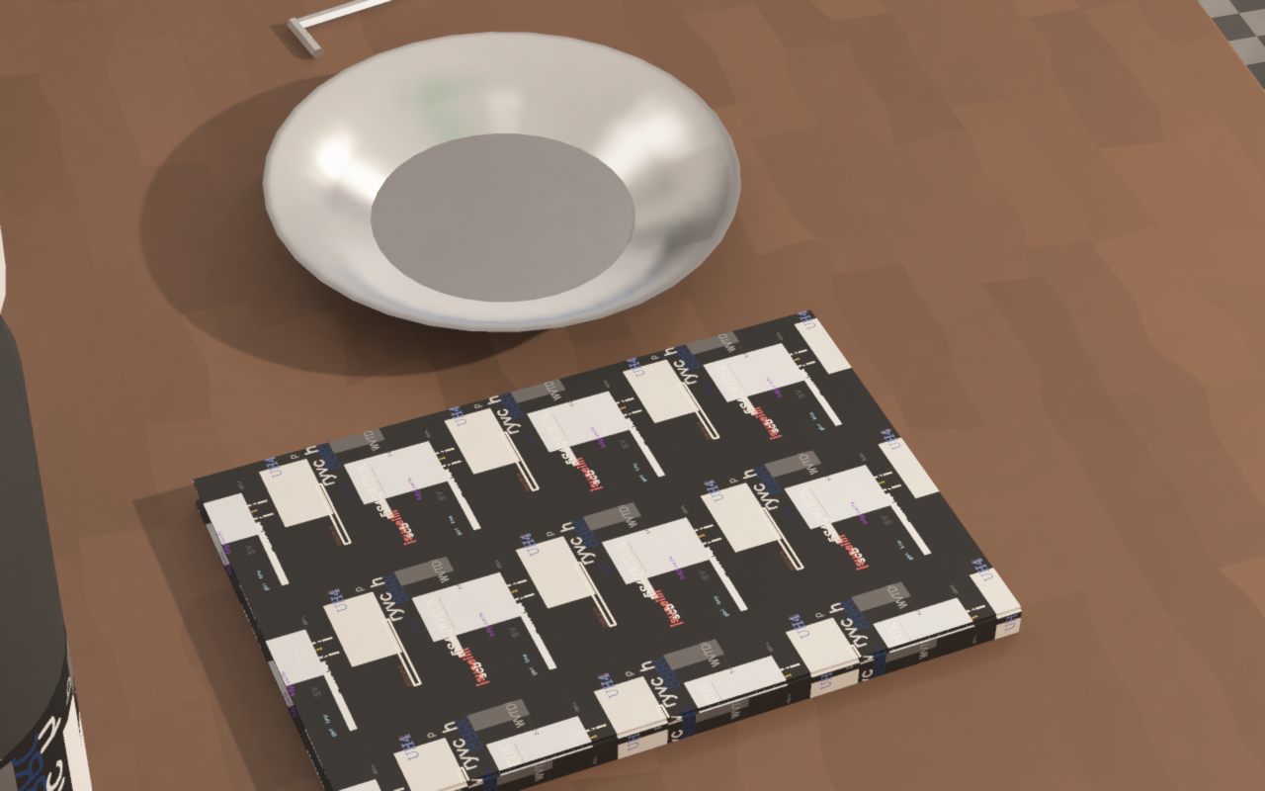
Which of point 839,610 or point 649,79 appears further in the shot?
point 649,79

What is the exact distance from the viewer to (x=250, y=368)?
0.935 meters

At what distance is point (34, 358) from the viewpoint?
3.072ft

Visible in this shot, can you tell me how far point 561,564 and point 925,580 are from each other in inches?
4.14

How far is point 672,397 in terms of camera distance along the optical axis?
914mm

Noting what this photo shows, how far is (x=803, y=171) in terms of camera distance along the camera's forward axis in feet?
3.322

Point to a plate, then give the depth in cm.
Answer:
(501, 181), 99.9 cm

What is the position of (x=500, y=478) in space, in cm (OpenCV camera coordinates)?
(-3.9, 2.5, 88.7)

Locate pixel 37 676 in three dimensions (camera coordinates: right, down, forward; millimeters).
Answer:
(-124, 58, 619)

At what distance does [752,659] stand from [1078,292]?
205mm

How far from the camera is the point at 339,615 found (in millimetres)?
845

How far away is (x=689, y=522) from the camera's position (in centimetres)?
87.5

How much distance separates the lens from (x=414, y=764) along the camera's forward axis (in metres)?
0.806

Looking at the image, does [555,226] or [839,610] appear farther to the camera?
[555,226]

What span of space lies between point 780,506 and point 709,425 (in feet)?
0.131

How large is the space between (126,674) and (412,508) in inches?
3.84

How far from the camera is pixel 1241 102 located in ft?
3.430

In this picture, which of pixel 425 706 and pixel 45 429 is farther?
pixel 45 429
